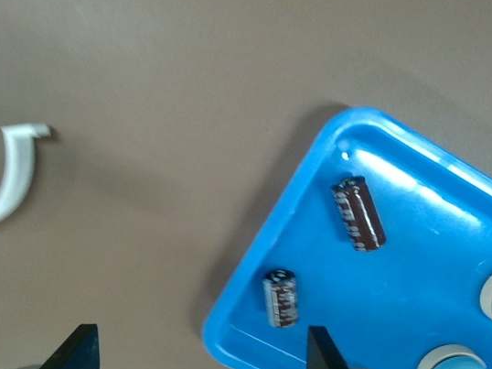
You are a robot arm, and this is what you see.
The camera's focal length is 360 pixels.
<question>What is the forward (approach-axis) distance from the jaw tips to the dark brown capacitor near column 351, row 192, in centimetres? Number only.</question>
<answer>13.3</answer>
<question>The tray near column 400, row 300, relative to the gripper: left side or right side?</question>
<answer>right</answer>
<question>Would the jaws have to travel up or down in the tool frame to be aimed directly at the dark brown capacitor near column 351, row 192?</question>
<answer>up</answer>
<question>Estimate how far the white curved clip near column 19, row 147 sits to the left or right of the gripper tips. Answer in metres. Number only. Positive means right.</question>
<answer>-0.163</answer>
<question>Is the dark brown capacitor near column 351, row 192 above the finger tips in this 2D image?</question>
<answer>yes</answer>
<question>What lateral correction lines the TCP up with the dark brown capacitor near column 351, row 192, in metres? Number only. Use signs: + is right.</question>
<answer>0.114</answer>
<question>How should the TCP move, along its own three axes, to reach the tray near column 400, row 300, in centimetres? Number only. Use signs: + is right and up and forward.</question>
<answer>[18.3, -4.2, 18.1]</answer>
